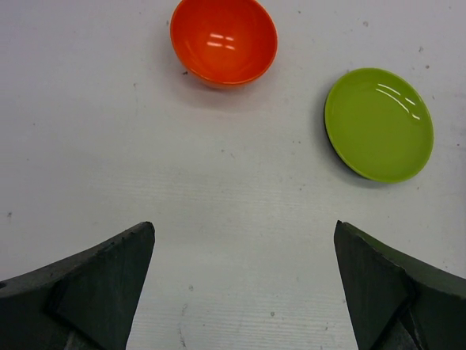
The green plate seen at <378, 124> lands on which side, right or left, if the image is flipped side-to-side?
Left.

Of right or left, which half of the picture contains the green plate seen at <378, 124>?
Right.

